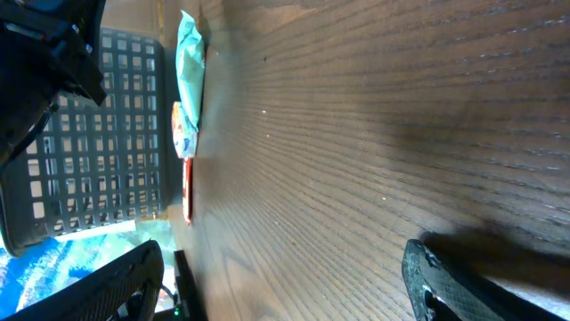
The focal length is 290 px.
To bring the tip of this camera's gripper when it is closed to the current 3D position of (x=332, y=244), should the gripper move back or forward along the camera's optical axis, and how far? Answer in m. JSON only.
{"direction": "forward", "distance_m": 0.042}

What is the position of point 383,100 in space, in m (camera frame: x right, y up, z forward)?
(0.036, 0.021, 0.104)

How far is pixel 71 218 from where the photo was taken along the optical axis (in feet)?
1.698

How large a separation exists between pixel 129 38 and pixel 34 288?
885mm

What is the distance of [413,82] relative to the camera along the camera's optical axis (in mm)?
92

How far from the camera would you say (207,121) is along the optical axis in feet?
1.201

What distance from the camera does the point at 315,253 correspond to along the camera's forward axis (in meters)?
0.150

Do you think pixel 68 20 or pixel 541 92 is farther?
pixel 68 20

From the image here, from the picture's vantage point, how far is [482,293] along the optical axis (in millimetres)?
63

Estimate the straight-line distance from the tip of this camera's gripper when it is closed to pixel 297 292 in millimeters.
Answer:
88

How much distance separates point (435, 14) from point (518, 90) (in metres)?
0.033

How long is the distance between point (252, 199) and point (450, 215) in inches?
6.55

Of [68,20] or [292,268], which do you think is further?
[68,20]

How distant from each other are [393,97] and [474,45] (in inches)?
1.13

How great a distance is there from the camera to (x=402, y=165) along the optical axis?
97 mm

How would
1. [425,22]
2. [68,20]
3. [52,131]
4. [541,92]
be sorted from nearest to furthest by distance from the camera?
[541,92], [425,22], [68,20], [52,131]

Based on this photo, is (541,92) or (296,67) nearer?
(541,92)

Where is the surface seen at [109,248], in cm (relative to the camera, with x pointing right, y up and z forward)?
(-60.8, -31.2, 100.6)

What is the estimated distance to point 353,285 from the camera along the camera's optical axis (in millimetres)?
124

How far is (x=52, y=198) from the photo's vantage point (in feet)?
1.622

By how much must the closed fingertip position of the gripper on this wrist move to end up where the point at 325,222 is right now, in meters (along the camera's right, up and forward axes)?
(0.021, 0.004, 0.046)

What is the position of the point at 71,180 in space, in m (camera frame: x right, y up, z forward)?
(-0.374, -0.038, 0.508)

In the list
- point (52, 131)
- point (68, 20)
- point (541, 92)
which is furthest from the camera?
point (52, 131)

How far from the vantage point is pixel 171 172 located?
1.977ft

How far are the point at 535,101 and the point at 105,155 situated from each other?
1.989 feet

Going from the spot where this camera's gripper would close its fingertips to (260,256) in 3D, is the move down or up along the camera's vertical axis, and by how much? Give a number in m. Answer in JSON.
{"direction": "down", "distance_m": 0.040}

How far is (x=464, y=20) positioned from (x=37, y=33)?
0.229 meters
